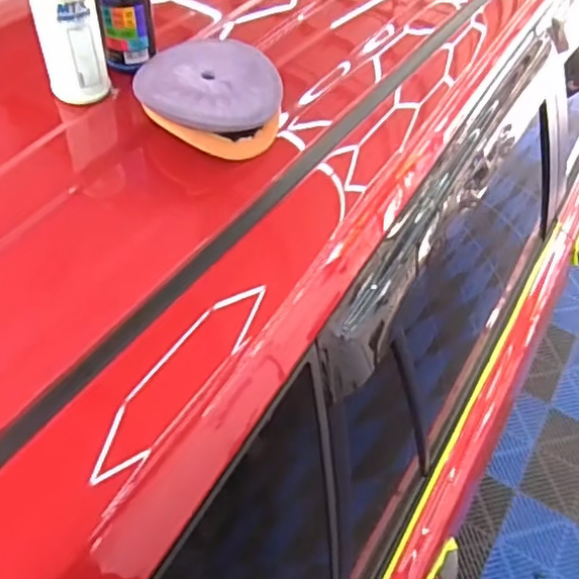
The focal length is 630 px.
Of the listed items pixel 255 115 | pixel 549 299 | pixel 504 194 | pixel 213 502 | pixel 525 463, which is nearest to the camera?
pixel 213 502

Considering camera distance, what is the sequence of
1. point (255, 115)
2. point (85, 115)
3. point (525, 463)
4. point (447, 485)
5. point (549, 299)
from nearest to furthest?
1. point (255, 115)
2. point (85, 115)
3. point (447, 485)
4. point (549, 299)
5. point (525, 463)

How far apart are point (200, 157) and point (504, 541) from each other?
6.450ft

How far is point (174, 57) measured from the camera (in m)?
0.676

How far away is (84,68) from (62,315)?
270 mm

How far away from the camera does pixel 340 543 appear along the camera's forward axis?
0.717 m

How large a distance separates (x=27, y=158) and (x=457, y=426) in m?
0.749

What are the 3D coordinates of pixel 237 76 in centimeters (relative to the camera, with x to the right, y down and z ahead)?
(-5.3, -22.4, 66.2)

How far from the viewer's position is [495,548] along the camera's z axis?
212.1 centimetres

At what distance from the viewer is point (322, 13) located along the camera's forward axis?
2574mm

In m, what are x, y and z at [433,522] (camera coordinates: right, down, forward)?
(0.221, 0.354, 0.954)

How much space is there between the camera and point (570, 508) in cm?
224.4

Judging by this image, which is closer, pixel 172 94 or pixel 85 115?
pixel 172 94

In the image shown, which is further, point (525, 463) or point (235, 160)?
point (525, 463)

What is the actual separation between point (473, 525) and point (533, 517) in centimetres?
22.0

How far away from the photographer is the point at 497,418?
1142 mm

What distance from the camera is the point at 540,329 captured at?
4.469ft

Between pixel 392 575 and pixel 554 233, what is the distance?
0.849m

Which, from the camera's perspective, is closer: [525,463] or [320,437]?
[320,437]

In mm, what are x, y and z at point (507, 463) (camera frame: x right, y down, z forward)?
(816, 647, 2311)

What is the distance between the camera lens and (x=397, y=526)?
0.895m

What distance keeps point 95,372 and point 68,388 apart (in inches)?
0.92

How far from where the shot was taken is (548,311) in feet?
4.464
